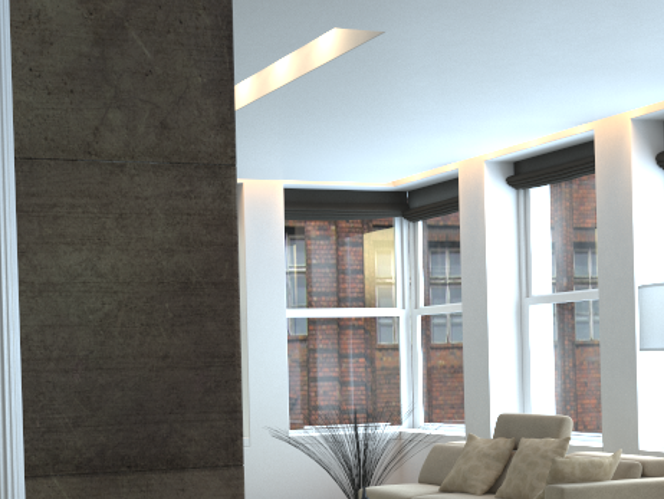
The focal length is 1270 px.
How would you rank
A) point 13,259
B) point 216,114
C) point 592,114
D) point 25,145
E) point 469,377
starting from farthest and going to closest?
point 469,377 → point 592,114 → point 216,114 → point 25,145 → point 13,259

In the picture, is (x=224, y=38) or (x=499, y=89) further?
(x=499, y=89)

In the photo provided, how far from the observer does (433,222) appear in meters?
12.4

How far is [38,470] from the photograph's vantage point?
390 cm

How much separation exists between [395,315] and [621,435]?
3664 millimetres

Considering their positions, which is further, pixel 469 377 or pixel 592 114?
pixel 469 377

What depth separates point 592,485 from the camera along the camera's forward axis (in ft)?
24.9

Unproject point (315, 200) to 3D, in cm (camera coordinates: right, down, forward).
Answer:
(-17, -46, 1228)

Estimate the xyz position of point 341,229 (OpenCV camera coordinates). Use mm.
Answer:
(82, -189, 12498)

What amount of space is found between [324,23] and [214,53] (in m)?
2.17

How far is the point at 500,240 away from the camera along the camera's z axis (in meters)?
11.0

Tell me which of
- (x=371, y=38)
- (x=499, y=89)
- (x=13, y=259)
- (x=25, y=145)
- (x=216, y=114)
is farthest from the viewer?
(x=499, y=89)

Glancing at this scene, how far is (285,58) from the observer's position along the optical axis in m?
7.71

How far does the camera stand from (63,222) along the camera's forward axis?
401 centimetres

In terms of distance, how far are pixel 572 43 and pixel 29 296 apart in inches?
158

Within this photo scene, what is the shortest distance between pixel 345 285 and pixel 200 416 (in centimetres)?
833

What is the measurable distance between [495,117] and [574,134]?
112 centimetres

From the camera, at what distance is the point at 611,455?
7830 mm

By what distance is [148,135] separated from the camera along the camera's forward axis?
417 centimetres

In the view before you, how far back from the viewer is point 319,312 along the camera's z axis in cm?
1227

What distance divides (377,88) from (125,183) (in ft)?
13.1

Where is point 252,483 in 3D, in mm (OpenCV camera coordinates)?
(-717, 2125, 11455)

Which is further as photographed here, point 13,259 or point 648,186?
point 648,186
